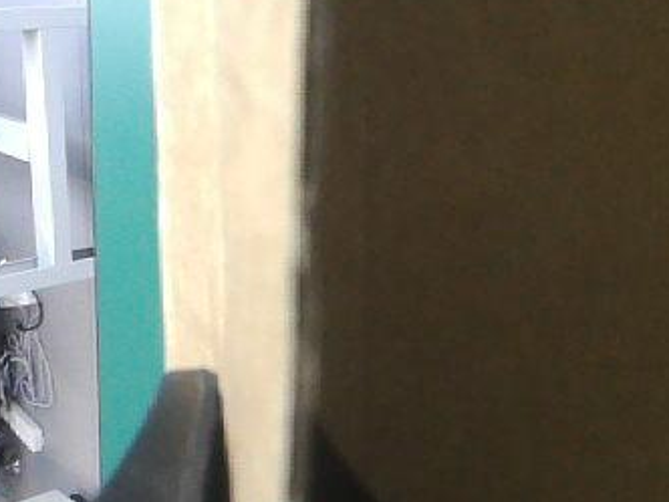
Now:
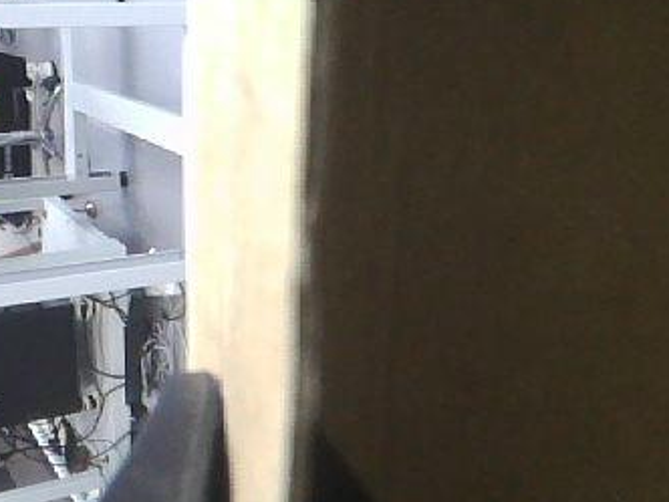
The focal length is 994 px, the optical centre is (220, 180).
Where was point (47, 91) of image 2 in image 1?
out of view
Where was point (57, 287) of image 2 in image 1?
out of view
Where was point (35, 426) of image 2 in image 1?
out of view
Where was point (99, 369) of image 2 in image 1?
out of view
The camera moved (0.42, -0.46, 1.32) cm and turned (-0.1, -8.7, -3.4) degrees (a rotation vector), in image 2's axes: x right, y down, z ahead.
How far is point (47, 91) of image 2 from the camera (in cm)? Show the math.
Match in image 1: out of view, so can't triangulate
Depth ≈ 321.2 cm
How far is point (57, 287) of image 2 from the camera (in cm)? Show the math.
Match in image 1: out of view, so can't triangulate
Depth ≈ 202.1 cm
